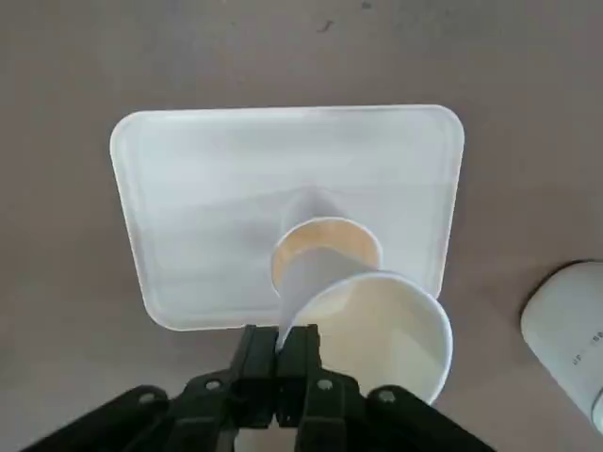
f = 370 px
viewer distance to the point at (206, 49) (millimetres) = 287
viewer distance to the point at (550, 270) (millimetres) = 392
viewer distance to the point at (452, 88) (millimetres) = 312
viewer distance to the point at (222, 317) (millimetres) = 382
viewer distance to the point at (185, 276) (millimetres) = 360
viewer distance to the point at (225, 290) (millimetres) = 369
